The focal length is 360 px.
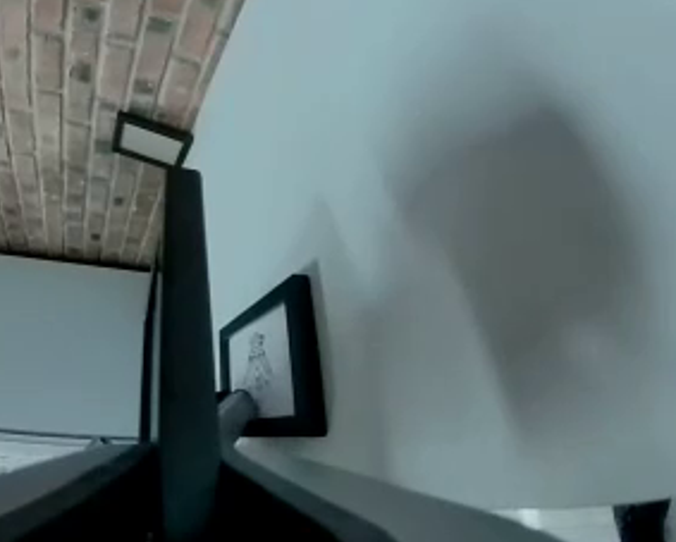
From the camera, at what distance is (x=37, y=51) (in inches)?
15.67

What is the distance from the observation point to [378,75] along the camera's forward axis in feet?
0.766

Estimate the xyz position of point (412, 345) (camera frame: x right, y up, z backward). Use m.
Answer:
(0.039, -0.038, -0.196)

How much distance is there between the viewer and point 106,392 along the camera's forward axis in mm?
763

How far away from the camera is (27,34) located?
36.8 cm

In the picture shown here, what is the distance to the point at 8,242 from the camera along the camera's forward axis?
772 mm

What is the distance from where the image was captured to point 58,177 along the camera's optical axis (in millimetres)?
644

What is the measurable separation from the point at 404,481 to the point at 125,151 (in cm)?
74.1

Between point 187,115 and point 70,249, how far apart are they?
0.637 meters

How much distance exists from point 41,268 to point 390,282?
40.15 inches

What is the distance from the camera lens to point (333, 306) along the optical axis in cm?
25.0

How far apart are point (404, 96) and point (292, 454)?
0.256 metres

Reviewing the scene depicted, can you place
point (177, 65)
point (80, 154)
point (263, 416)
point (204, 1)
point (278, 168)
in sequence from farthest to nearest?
point (80, 154), point (177, 65), point (204, 1), point (278, 168), point (263, 416)

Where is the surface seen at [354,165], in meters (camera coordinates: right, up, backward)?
(0.013, 0.070, -0.248)

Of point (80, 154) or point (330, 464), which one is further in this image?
point (80, 154)

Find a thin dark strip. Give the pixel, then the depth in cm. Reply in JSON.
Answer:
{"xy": [182, 318], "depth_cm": 10.1}

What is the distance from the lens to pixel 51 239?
827mm

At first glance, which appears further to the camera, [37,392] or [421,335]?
[37,392]
